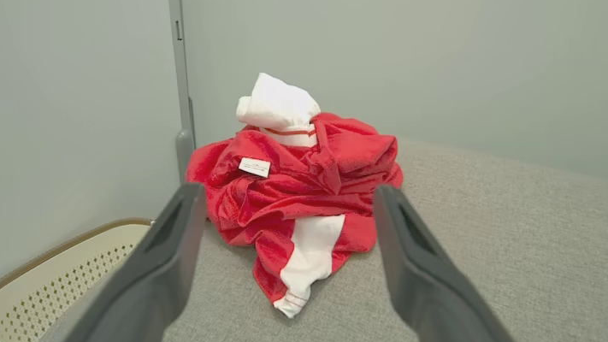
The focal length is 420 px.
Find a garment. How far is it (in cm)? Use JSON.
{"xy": [297, 213], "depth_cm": 31.7}
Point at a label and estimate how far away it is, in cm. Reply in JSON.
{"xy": [256, 166], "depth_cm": 36.3}
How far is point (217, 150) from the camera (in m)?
0.421
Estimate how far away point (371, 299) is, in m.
0.303
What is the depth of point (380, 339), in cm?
27.6
